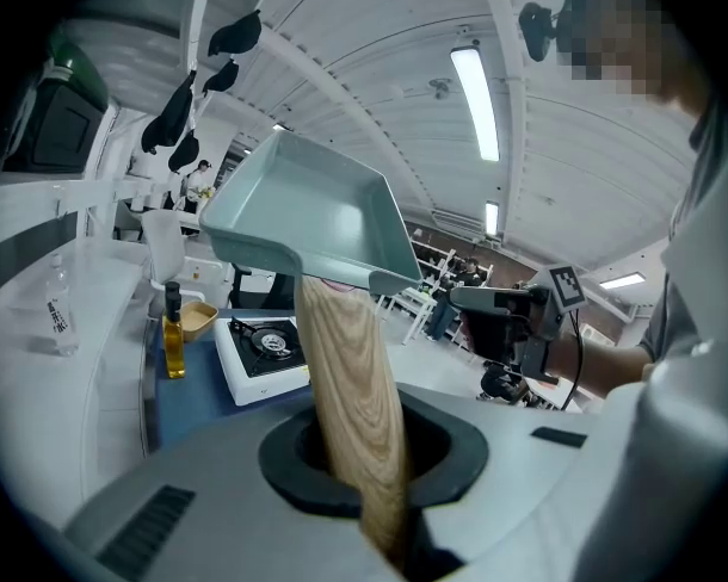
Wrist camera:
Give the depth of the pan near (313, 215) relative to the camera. 0.17 m
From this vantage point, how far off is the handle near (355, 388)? 0.07 m
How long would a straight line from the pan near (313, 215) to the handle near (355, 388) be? 0.16 m
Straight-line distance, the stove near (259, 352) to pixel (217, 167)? 5.39 m
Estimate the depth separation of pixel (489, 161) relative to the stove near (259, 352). 1.41 m
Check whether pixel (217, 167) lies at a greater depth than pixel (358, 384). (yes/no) yes
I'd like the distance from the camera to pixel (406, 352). 2.56 m
